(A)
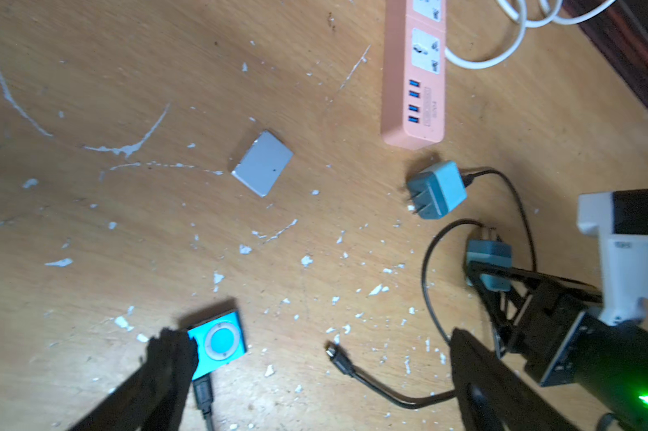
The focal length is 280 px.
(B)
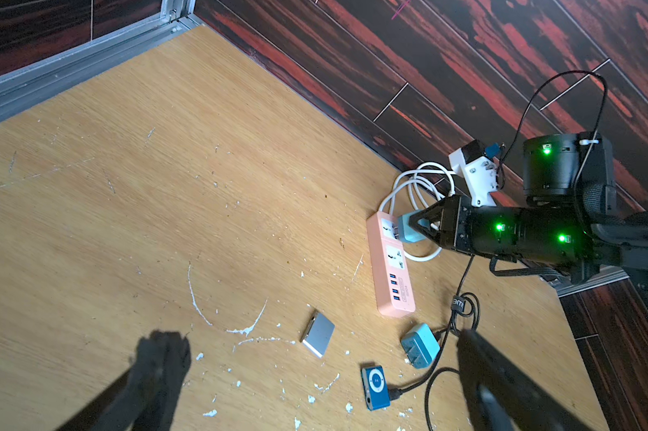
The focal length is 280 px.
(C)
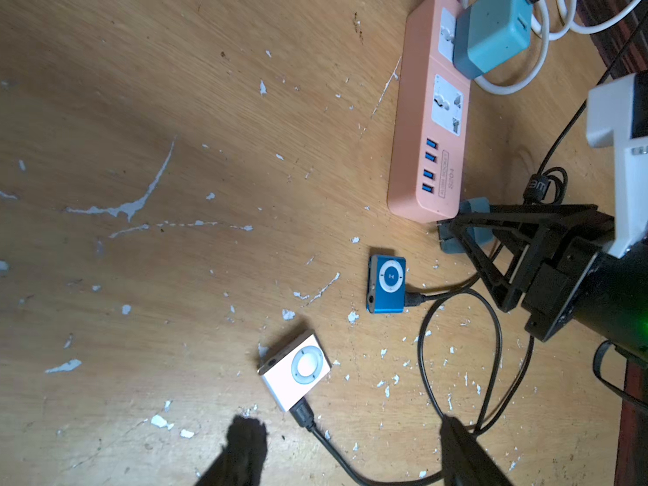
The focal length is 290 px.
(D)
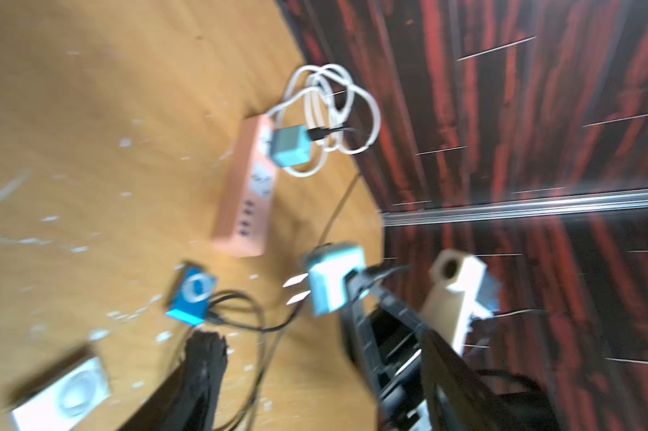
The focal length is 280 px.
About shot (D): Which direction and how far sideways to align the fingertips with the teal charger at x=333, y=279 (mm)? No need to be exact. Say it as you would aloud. Right: twelve millimetres
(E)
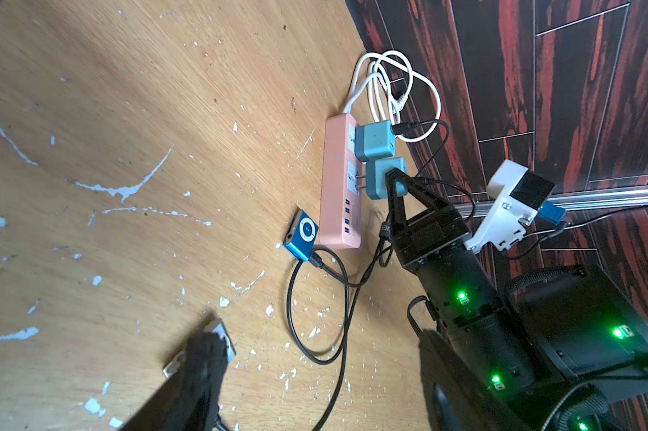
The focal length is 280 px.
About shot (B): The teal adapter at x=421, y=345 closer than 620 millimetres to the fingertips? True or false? True
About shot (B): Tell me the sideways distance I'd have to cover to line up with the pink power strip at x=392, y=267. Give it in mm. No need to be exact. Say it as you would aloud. Right: one hundred nineteen millimetres
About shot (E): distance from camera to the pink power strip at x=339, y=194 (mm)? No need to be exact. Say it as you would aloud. Three hundred thirteen millimetres
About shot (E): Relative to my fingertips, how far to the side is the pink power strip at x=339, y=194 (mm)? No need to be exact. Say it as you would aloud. Right: twenty-six millimetres
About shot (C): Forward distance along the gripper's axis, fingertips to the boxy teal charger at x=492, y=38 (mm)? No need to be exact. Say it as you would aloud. One hundred eighty-seven millimetres
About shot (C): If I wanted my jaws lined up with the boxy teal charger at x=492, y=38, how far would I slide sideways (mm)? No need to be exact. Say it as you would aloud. Right: one hundred one millimetres
